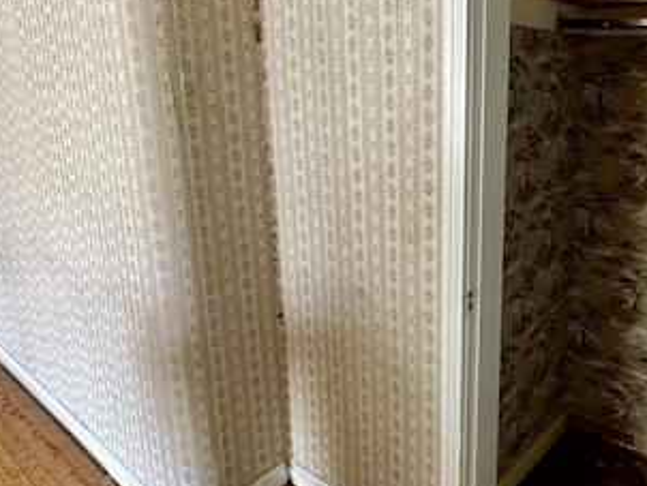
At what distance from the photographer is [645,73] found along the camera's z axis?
5.44ft

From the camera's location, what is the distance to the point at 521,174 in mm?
1715

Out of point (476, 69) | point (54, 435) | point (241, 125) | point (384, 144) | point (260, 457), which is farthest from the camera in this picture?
point (54, 435)

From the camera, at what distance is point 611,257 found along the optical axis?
6.39 ft

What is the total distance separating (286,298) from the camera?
195cm

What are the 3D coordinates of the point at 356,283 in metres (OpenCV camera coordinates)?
(0.12, 0.11, 1.66)

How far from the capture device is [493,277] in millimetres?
1366

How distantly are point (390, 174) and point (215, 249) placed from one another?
2.05 feet

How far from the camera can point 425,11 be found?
1.23m

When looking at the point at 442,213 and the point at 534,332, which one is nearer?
the point at 442,213

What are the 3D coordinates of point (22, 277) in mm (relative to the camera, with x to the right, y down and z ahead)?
(-1188, 118, 2719)

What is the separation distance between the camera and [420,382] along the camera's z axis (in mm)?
1553

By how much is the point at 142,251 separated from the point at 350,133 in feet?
2.29

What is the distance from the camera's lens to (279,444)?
2.14 m

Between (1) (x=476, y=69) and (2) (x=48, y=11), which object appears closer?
(1) (x=476, y=69)

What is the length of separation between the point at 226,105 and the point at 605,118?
132cm

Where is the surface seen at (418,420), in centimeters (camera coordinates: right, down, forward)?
(29, 50, 160)

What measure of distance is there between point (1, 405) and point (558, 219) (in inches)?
99.7

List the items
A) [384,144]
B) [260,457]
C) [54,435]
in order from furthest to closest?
[54,435] > [260,457] > [384,144]

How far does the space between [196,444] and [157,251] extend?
2.09 ft

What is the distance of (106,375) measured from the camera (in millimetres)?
2181

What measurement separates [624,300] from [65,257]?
207 cm

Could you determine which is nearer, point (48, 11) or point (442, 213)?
point (442, 213)
